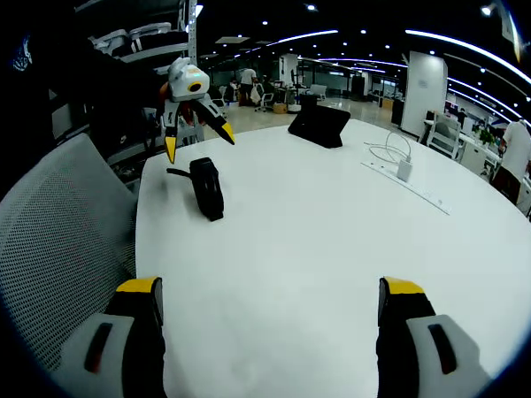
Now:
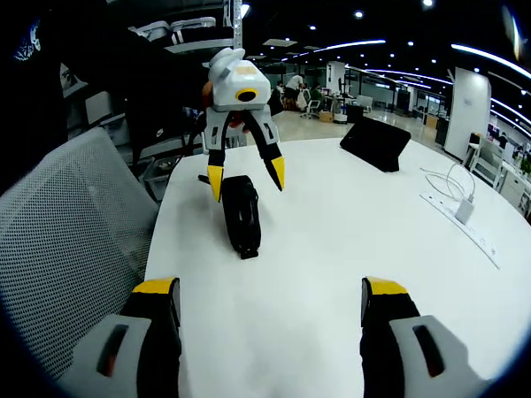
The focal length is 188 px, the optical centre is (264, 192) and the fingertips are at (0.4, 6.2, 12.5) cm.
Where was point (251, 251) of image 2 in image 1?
[217, 215]
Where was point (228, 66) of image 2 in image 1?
[182, 69]
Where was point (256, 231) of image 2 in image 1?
[219, 199]
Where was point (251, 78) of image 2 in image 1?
[198, 75]
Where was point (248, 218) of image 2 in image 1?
[211, 186]
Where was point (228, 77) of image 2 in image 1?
[182, 76]
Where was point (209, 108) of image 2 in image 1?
[167, 100]
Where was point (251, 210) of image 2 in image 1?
[213, 180]
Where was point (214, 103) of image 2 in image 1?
[173, 96]
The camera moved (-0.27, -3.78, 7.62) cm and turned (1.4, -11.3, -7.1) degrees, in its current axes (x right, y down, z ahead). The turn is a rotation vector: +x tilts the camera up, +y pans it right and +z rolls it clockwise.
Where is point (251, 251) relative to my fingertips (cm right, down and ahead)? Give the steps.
Same point in image 1: (217, 215)
Lens distortion: small
Without the rotation = (217, 215) rotated by (-1.4, 11.3, 7.1) degrees = (252, 215)
Disparity in y = 215 - 251 = -36 px
Pixels from centre = 215 - 192 = 23 px
Depth = (focal length * move down - pixels from centre * move ahead) / disparity = (188 * (-3.78) - 23 * 7.62) / (-36) = (-710.64 - 175.26) / (-36) = -885.9 / (-36) = 24.6 cm
Right of the camera: about -1.8 cm
Down from the camera: about 8.0 cm
From the fingertips = (right, down, depth) - fingertips = (-1.8, 8.0, 24.6) - (0.4, 6.2, 12.5) = (-2.2, 1.8, 12.1) cm
Between the fingers? no
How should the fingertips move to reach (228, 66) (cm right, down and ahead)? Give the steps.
Same point in image 1: (182, 69)
Lens distortion: too large to triangulate
Depth by eye: about 18.9 cm
Right of the camera: about -4.3 cm
Down from the camera: about -15.3 cm
From the fingertips = (right, down, depth) - fingertips = (-4.3, -15.3, 18.9) - (0.4, 6.2, 12.5) = (-4.7, -21.5, 6.4) cm
Between the fingers? no
